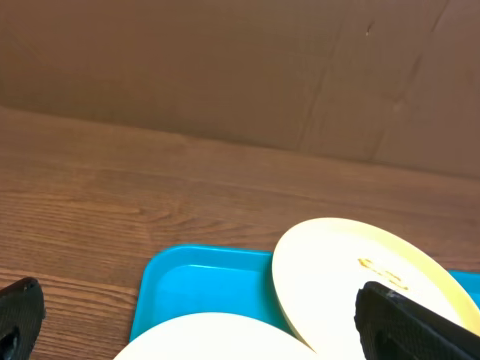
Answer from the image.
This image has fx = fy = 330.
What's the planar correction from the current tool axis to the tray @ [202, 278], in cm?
right by 0.2 cm, down by 15.2 cm
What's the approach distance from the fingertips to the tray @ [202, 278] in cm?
17.1 cm
